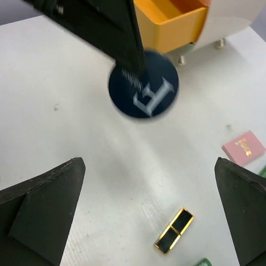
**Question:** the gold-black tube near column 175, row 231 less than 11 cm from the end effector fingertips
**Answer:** No

